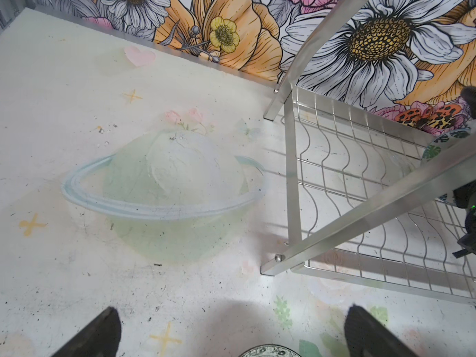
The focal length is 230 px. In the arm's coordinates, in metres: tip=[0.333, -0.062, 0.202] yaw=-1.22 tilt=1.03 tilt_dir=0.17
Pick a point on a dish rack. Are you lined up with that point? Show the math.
Dish rack: pixel (382, 201)
Where the gripper would land if lowered vertically: (183, 333)
Error right in the picture: about 0.115 m
Error up in the picture: about 0.073 m
Picture right, in the arm's axes = (cos(yaw), sin(yaw)) = (cos(-1.22), sin(-1.22)) = (0.344, -0.939)
Picture up, in the arm's axes = (-sin(yaw), cos(yaw)) = (0.939, 0.344)
Move = error right * picture right + error up * picture up = 0.115 * (0.344, -0.939) + 0.073 * (0.939, 0.344) = (0.108, -0.083) m
Target = tip + move = (0.333, -0.062) + (0.108, -0.083) = (0.441, -0.145) m
Length of the move = sqrt(0.108^2 + (-0.083)^2) = 0.136 m
Lined up (within 0.02 m)? 0.136 >= 0.02, so no
